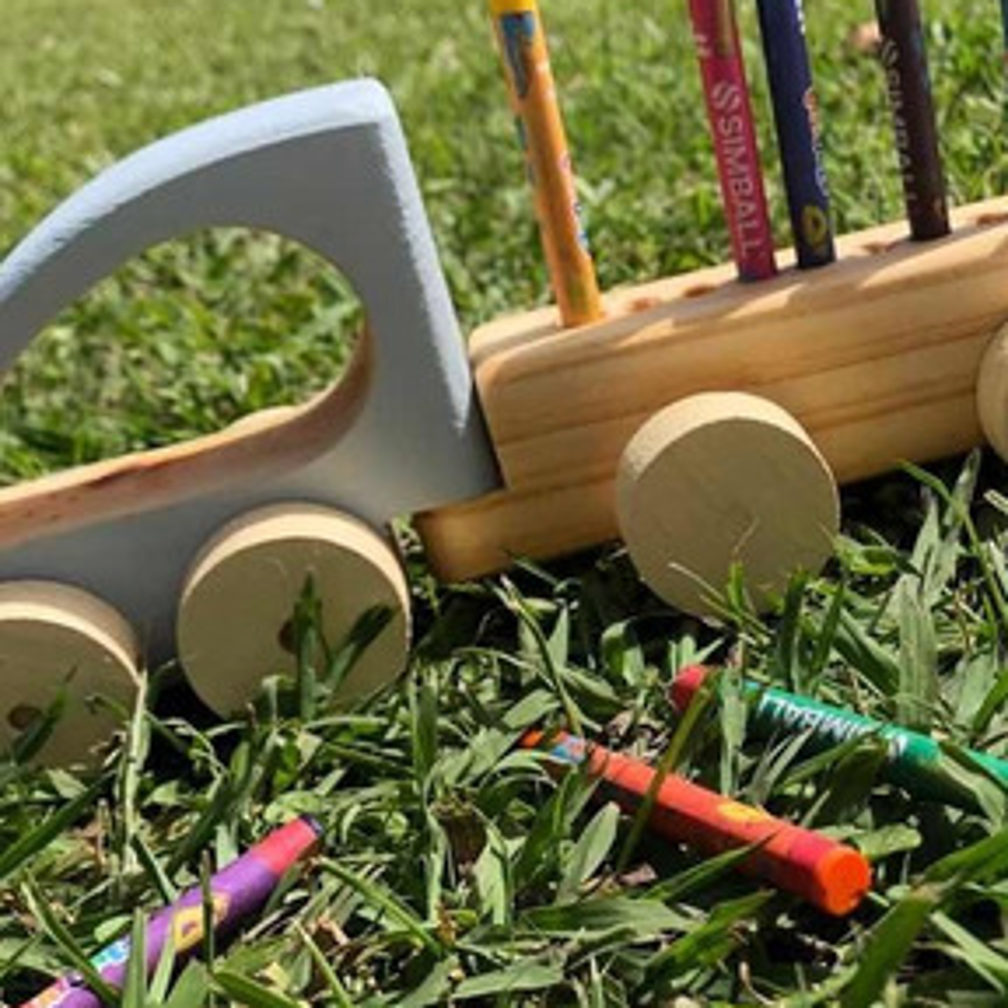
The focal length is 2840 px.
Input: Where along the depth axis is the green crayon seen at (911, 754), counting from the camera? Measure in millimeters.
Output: Depth: 444 millimeters.
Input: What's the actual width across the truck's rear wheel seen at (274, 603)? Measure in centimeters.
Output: It measures about 3.8 centimeters.
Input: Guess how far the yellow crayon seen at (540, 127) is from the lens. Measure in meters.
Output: It's roughly 0.518 meters from the lens.
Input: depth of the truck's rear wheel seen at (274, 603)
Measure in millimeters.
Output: 518 millimeters or so.
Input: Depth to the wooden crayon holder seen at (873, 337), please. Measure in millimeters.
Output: About 529 millimeters from the camera.
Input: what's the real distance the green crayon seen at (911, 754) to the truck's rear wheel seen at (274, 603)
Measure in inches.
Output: 5.4 inches or so.
